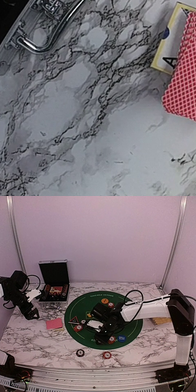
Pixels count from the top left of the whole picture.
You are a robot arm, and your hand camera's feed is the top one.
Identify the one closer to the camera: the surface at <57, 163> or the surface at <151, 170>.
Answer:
The surface at <151, 170>
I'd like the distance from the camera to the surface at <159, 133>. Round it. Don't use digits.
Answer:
Twenty-three centimetres
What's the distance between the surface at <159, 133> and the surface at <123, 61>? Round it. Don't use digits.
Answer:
Eight centimetres
